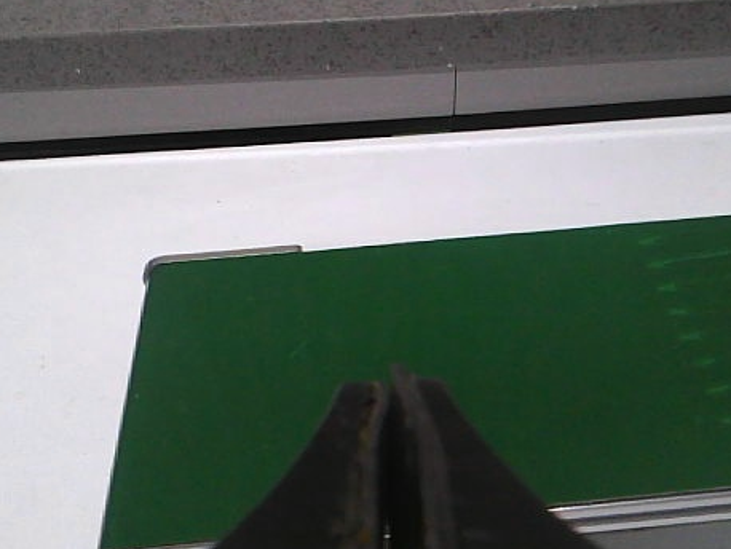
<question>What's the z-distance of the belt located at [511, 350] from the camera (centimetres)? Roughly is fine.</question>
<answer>It's roughly 35 centimetres from the lens.</answer>
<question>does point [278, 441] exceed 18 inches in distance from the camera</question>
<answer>No.</answer>
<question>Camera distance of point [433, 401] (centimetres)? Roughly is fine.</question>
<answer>11 centimetres.</answer>
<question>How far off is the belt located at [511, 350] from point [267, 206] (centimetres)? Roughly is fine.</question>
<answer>Approximately 24 centimetres.</answer>
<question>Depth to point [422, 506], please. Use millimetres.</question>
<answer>I'd say 87 millimetres.</answer>
